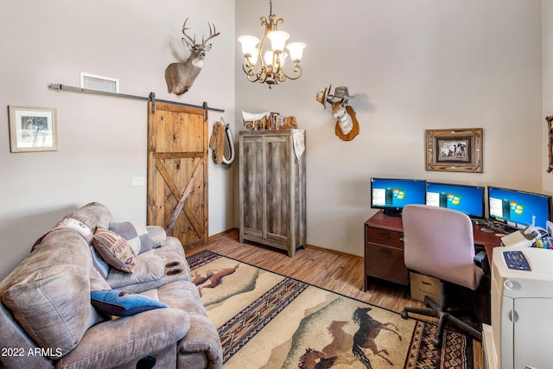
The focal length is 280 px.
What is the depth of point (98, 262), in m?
2.127
